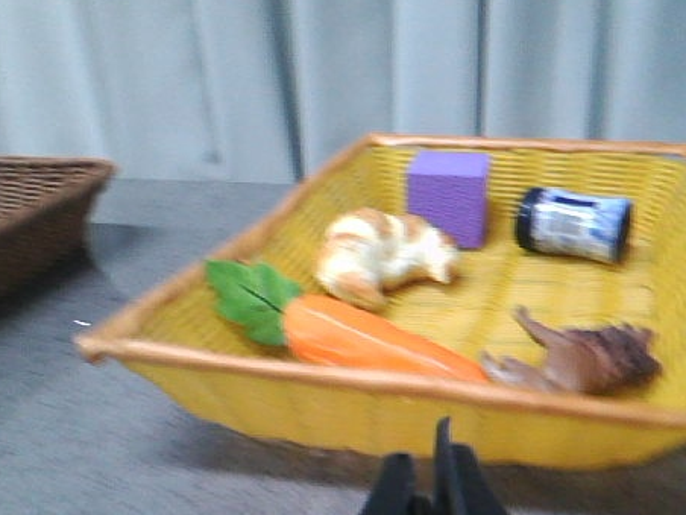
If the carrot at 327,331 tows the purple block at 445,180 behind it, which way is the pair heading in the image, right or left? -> left
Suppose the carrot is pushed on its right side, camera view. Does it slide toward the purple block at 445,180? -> no
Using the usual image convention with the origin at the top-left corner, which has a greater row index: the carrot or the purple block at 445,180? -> the carrot
